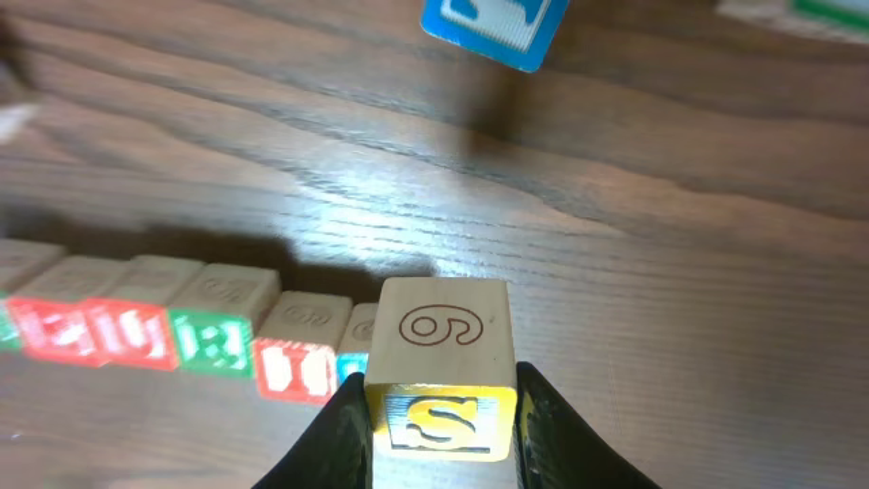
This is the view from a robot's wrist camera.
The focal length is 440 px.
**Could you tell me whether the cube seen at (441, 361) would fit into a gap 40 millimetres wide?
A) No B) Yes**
B

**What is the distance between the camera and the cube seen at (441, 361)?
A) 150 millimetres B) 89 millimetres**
B

